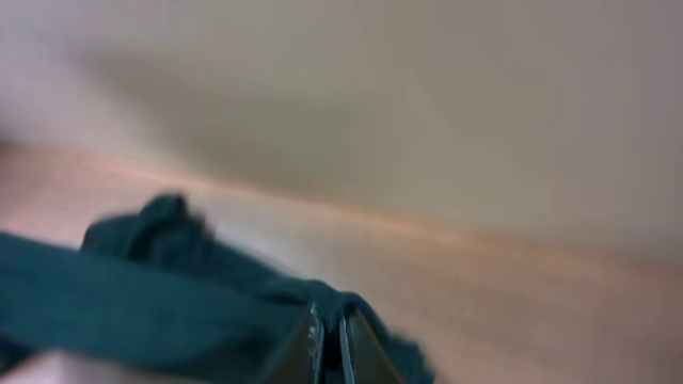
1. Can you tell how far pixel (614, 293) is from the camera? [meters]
About 0.312 m.
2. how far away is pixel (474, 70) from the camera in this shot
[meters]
About 0.224 m.
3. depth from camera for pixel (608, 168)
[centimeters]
About 24.8 cm.
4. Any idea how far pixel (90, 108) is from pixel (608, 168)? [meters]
About 0.593 m.
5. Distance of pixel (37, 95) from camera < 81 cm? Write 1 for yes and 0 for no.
1
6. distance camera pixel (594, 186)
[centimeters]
About 26.7 cm.
